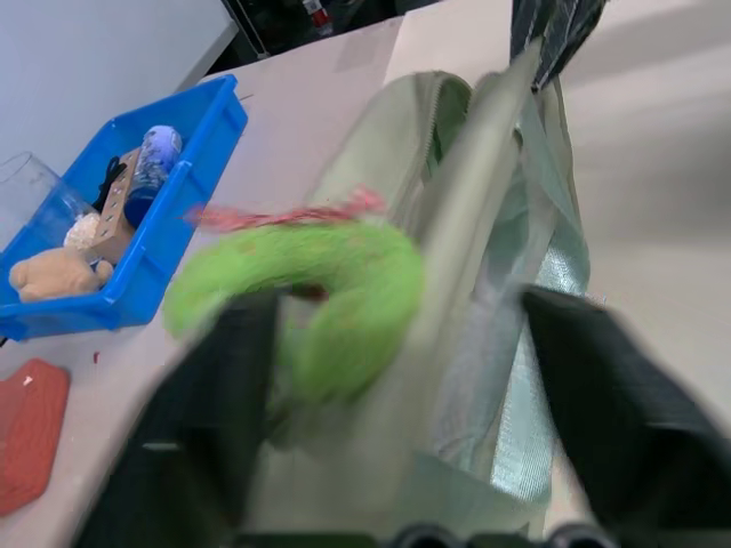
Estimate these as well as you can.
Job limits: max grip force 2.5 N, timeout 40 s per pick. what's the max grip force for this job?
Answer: The max grip force is 2.5 N.
Which is farther from the spot the photo was taken from, the spot at pixel column 90, row 298 or the spot @ column 332, row 287?
Answer: the spot at pixel column 90, row 298
I wonder if the spot at pixel column 595, row 321 is further away from the camera than the spot at pixel column 82, row 279.
Answer: nope
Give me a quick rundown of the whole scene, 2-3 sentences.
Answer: A fuzzy green curved item with a red strip along it is near the dark gripper fingers, over an open pale green zippered bag on a light tabletop. At upper left there's a blue bin holding a tan plush, a block with holes, a blue-and-white cylinder and a clear cup-like item. A flat red object sits at the left edge, and the green item is blurred.
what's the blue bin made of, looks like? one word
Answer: Plastic
What distance is the spot at pixel column 362, row 50 from the camera at?
Answer: roughly 62.3 cm
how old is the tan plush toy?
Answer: Can't tell from the photo.
